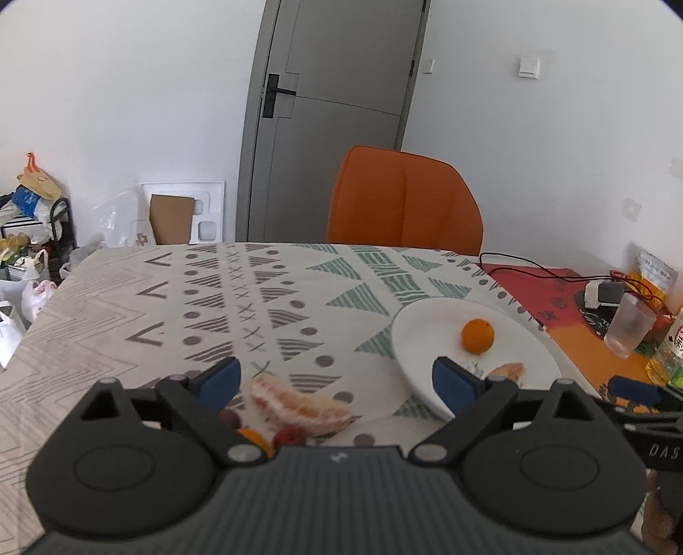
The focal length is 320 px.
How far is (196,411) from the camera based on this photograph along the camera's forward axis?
74 mm

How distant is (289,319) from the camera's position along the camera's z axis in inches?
13.81

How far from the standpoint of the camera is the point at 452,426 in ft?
0.226

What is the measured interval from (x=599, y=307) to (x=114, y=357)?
89.1 centimetres

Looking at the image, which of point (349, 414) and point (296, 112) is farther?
point (296, 112)

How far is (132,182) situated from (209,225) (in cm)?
50.7

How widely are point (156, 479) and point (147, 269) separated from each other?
0.416 meters

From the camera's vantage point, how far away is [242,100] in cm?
133.4

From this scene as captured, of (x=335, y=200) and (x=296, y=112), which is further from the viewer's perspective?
(x=296, y=112)

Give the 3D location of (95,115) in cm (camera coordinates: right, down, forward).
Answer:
(-123.2, -86.4, 108.1)

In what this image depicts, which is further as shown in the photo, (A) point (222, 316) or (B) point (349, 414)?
(A) point (222, 316)

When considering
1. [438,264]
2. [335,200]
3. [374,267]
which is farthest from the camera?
[335,200]

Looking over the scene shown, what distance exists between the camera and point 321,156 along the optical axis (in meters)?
1.608

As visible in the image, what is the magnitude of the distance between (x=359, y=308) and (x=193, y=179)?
4.741 ft

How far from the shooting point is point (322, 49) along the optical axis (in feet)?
4.248

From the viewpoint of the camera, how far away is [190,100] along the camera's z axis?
4.085 ft

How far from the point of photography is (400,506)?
0.044 m

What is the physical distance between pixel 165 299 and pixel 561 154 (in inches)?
43.89

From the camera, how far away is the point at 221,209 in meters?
1.573

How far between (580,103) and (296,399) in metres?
1.118

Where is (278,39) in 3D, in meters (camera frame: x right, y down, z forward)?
(-0.291, -1.210, 1.204)

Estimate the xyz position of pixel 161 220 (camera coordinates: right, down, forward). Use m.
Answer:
(-0.919, -0.333, 1.450)

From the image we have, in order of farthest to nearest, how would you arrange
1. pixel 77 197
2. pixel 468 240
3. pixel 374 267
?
pixel 77 197 > pixel 468 240 > pixel 374 267
